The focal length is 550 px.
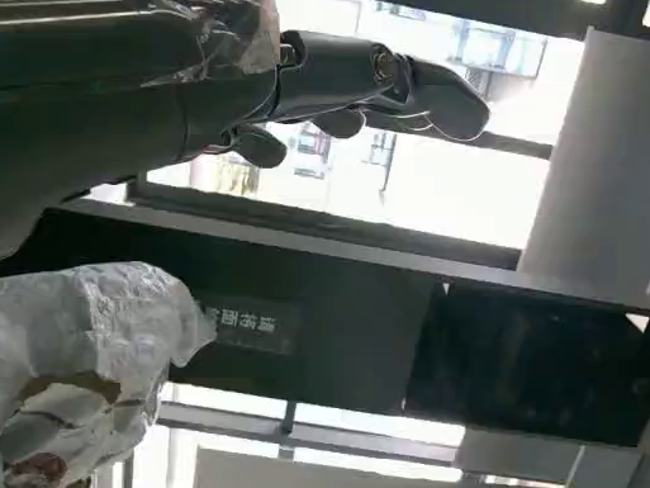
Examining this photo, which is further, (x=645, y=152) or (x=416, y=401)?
(x=645, y=152)

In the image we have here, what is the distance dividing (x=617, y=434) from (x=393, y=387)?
202 mm

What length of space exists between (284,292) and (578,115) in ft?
5.20

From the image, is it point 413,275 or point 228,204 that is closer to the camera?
point 413,275

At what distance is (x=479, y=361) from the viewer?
45.5 centimetres

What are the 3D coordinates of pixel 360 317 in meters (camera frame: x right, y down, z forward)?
(0.030, 0.062, 0.455)

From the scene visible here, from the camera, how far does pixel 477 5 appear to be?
1732mm

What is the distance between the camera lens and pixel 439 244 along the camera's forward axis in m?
2.02

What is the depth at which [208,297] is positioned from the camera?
0.46 m

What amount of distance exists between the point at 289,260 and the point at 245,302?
2.14 inches

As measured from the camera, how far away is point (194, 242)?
0.45 m

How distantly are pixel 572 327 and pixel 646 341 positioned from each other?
0.06 m

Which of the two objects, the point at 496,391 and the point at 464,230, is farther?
the point at 464,230

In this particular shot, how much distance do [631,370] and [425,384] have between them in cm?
17.5

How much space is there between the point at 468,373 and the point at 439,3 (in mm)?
1587

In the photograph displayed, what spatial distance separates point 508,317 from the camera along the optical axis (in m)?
0.44

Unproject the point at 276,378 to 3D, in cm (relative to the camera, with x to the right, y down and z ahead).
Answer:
(-4.2, 12.0, 48.2)

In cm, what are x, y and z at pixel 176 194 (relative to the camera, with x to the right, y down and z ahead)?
(-57.1, -19.1, 213.3)

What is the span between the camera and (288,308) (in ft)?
1.50

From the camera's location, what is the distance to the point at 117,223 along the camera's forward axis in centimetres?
45.0

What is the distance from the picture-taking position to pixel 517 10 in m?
1.72
